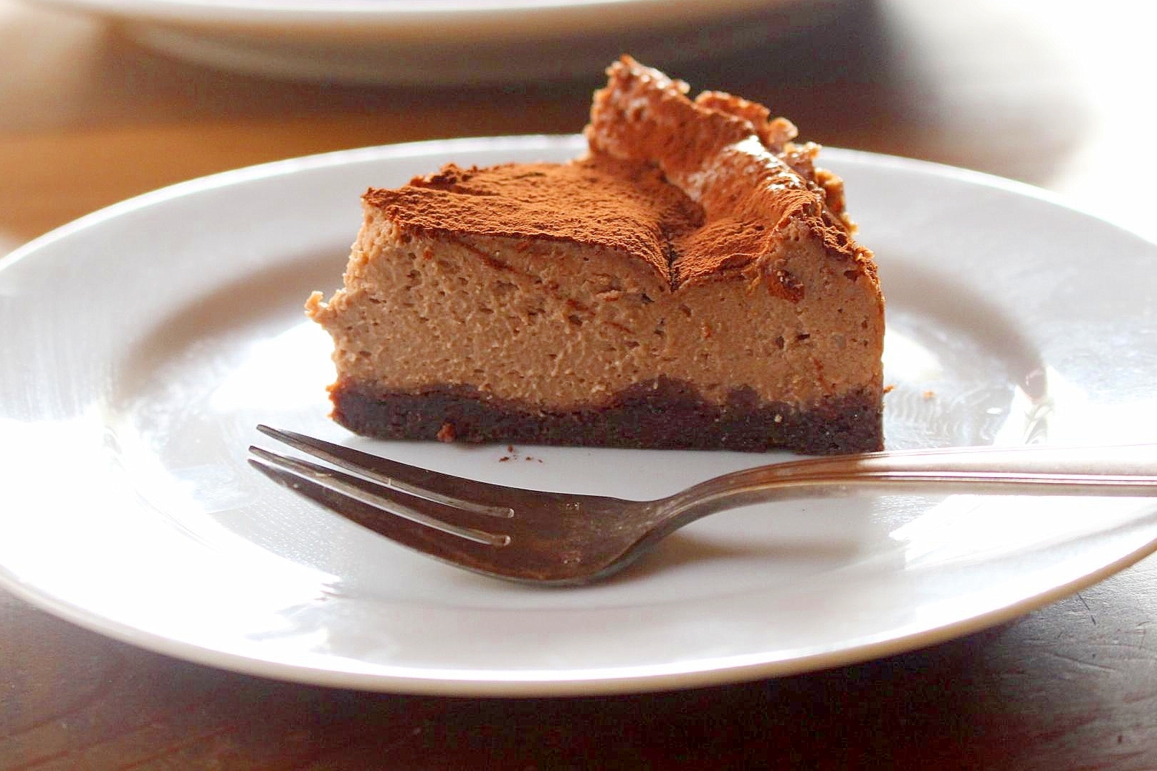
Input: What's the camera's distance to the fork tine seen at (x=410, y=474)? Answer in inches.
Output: 12.4 inches
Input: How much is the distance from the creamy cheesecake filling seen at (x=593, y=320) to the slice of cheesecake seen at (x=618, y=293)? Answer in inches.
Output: 0.3 inches
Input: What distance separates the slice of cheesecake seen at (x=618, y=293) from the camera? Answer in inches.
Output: 13.1 inches
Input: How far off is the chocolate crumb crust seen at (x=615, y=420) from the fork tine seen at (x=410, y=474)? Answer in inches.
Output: 1.6 inches
